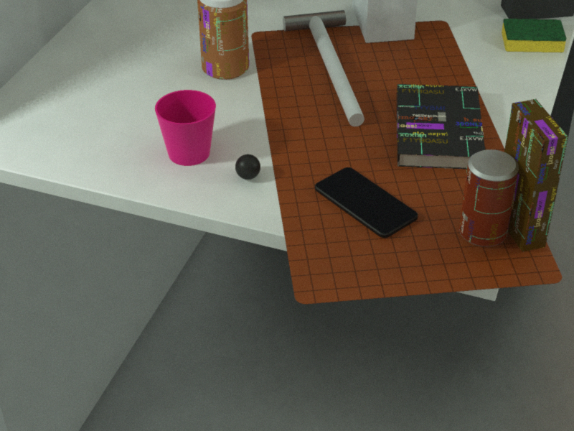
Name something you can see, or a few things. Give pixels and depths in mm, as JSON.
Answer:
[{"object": "ball", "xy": [247, 167], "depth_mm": 1528}, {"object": "can", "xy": [488, 197], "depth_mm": 1377}]

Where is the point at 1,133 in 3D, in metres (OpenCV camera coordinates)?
(-0.447, -0.128, 1.646)

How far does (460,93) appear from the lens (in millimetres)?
1681

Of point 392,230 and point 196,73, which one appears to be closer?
point 392,230

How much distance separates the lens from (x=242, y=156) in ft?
5.050

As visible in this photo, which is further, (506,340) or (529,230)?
(506,340)

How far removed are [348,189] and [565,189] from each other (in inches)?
64.08

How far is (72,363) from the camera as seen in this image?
2240 mm

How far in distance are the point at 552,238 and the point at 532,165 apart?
5.049 ft

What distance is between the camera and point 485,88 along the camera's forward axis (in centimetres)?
173.5

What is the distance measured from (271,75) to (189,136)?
0.287 metres

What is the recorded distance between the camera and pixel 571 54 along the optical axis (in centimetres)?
245.3

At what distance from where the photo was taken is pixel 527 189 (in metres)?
1.376

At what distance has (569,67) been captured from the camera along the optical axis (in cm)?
247.4

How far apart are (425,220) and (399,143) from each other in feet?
0.510

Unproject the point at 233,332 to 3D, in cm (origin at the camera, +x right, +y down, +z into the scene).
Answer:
(-13.1, 28.5, 257.2)

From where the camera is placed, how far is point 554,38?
180.1cm

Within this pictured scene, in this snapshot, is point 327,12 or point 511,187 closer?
point 511,187
